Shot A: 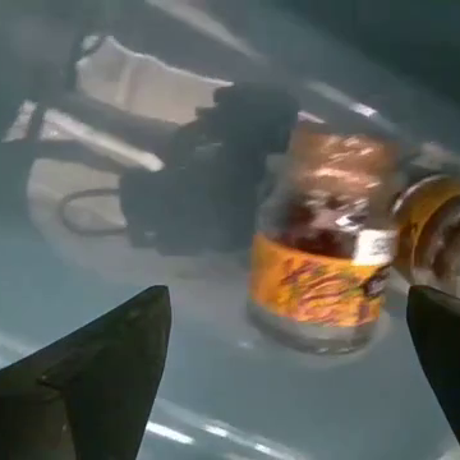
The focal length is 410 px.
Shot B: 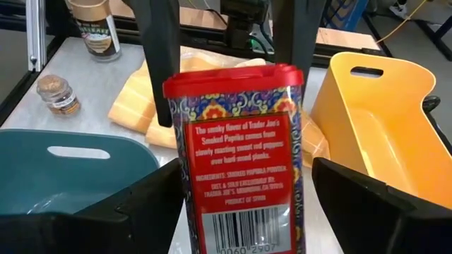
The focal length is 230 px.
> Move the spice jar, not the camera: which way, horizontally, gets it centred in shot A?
Left.
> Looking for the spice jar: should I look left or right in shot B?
Left.
